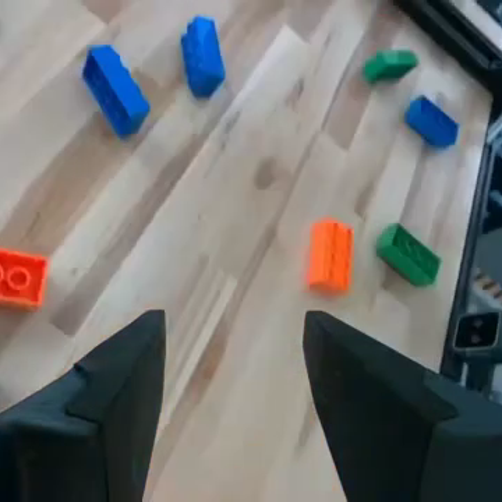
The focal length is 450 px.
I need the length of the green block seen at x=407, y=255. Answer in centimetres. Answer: about 7.2 centimetres
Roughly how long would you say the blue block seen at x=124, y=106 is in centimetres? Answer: about 7.1 centimetres
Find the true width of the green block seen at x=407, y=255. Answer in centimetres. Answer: about 3.8 centimetres
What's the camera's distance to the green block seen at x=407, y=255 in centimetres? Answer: about 44.8 centimetres
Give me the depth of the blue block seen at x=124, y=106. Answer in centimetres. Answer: about 34.9 centimetres
